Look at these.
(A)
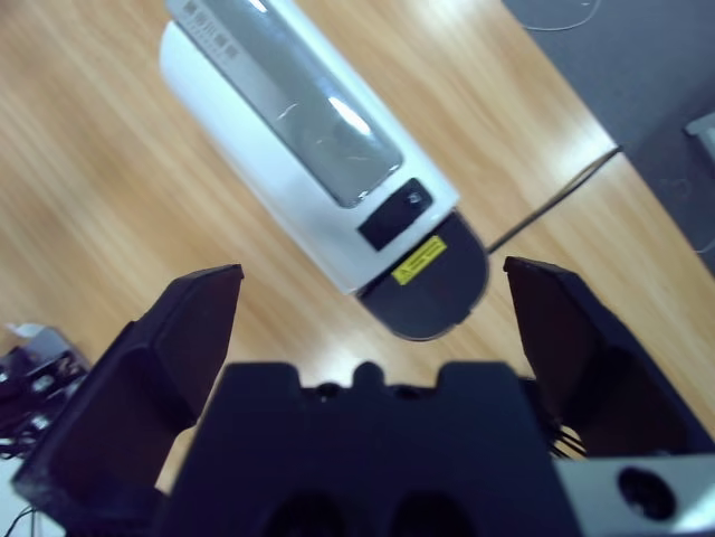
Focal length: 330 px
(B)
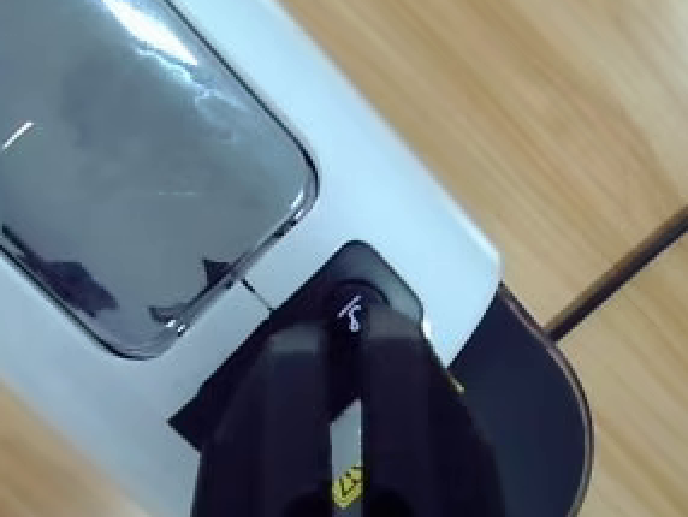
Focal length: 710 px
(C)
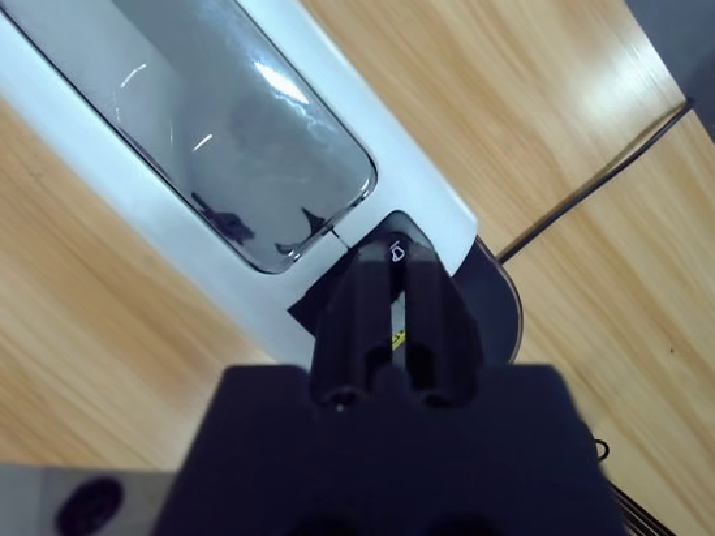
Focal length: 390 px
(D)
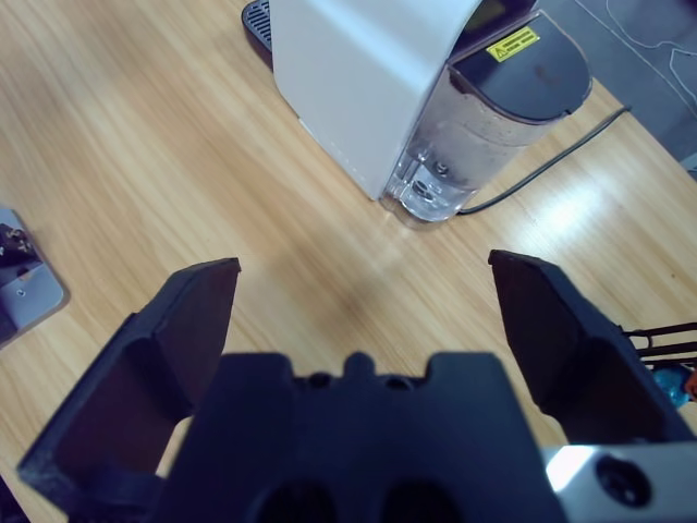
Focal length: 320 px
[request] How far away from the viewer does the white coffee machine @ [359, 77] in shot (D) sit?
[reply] 24.3 cm or so.
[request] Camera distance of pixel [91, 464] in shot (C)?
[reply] It's about 32.9 cm away.
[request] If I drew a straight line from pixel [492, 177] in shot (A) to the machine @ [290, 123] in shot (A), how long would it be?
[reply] About 32.4 cm.
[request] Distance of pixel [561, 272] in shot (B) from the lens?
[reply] Approximately 37.2 cm.
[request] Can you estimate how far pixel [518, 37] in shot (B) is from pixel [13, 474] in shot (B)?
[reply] About 32.3 cm apart.
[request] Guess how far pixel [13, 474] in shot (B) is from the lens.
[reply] About 31.8 cm.
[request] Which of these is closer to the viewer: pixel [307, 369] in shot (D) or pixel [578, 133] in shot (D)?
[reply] Pixel [307, 369] in shot (D).
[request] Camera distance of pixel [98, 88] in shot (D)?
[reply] Approximately 32.2 cm.
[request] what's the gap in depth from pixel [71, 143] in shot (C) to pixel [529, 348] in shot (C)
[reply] I'd say 24.5 cm.
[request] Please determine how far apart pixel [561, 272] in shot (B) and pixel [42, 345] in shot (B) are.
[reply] Somewhere around 29.6 cm.
